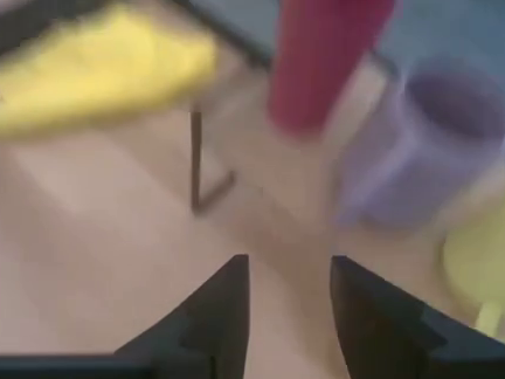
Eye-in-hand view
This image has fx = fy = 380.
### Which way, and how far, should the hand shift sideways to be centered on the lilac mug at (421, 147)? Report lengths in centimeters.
8.0 centimeters to the right

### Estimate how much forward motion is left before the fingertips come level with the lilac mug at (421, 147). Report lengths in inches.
approximately 4.8 inches

